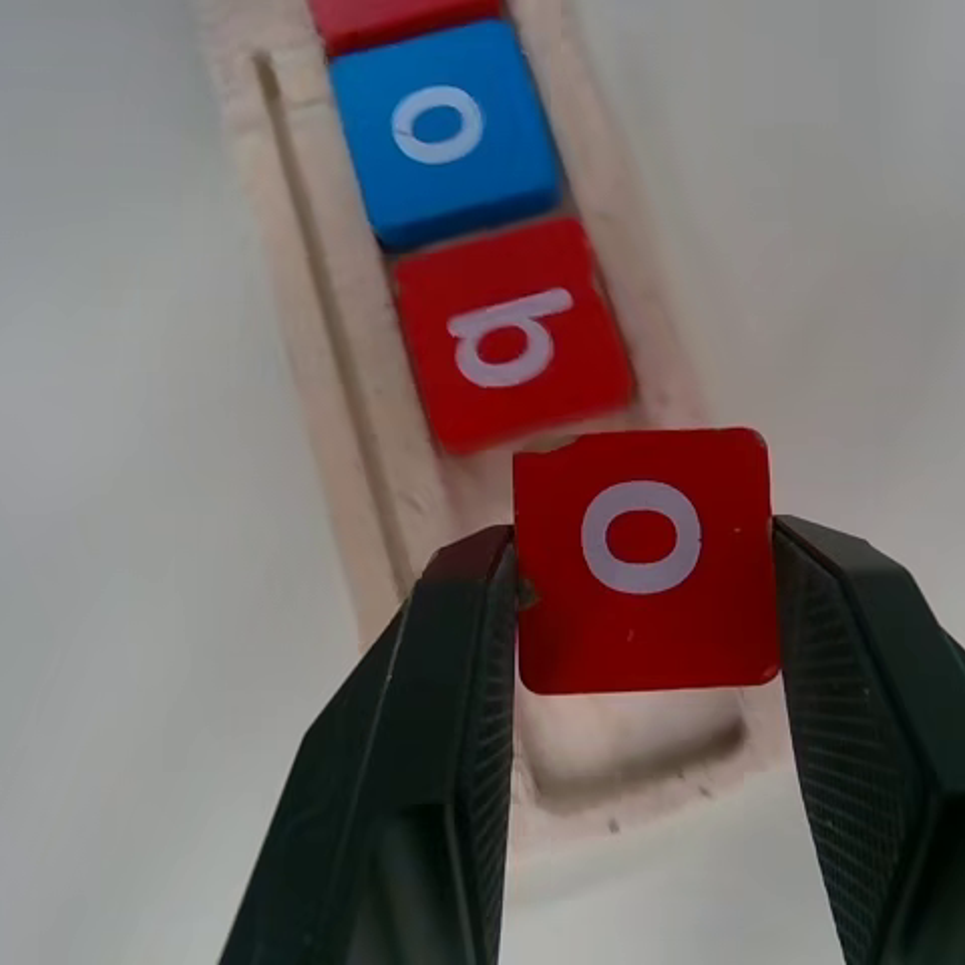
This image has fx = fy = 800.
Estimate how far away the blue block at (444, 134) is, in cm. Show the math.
Physical size ≈ 3.0 cm
Edges: (353, 158), (542, 109)
Apparent size = √((542 - 353)² + (158 - 109)²) = 195 px
Depth = focal length × physical size / apparent size = 800 × 3.0 / 195 = 12.3 cm
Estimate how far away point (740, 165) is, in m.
0.137
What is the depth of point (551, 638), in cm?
9.5
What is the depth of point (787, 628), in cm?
9.2
